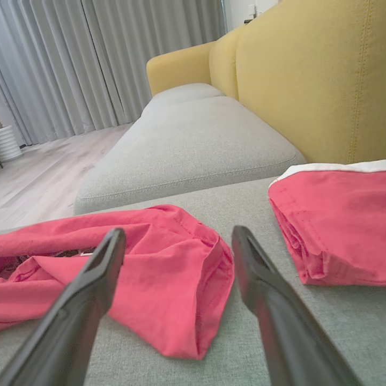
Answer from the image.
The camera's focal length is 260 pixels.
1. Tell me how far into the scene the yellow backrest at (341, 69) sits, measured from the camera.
roughly 51.6cm
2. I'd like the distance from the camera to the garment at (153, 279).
roughly 21.4cm
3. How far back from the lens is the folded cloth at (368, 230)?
roughly 20.3cm
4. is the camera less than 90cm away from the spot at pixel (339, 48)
yes
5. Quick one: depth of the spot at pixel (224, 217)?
roughly 31.9cm
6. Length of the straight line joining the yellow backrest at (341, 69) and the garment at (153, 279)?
roughly 52.4cm
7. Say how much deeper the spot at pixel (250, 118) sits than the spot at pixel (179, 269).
roughly 67.0cm
